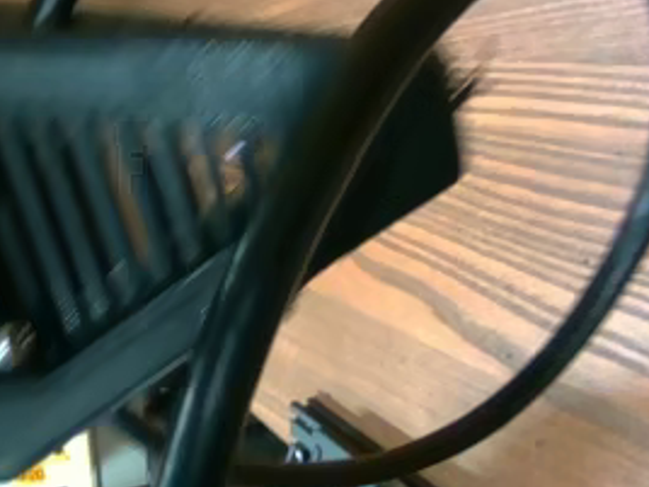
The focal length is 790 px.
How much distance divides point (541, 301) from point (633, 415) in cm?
6.3

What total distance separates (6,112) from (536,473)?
36.1cm

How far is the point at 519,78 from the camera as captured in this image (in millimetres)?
381

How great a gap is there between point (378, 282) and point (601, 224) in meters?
0.17

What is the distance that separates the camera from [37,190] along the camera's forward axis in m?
0.09

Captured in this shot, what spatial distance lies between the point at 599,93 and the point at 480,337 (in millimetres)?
134

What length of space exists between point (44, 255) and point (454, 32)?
0.35m

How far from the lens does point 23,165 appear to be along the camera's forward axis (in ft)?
0.31

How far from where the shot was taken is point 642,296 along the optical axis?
340 millimetres

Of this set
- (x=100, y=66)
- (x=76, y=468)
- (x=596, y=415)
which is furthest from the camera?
(x=76, y=468)

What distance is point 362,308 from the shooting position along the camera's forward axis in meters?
0.52

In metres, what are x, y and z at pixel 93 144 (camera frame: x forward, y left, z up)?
(0.092, 0.028, 0.012)

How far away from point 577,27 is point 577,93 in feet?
0.08

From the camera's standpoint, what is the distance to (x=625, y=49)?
33.5cm

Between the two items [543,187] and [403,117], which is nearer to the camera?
[403,117]

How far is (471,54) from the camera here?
1.332 feet

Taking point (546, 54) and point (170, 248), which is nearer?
point (170, 248)

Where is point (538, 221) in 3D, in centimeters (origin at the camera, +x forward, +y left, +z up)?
(38.2, -9.1, 0.8)

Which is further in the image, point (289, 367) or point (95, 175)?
point (289, 367)

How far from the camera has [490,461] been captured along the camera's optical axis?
0.43m

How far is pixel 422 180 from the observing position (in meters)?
0.10

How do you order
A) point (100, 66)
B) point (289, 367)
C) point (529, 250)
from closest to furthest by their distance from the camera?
1. point (100, 66)
2. point (529, 250)
3. point (289, 367)

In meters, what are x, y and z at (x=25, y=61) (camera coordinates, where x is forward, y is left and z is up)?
(0.089, 0.035, 0.022)
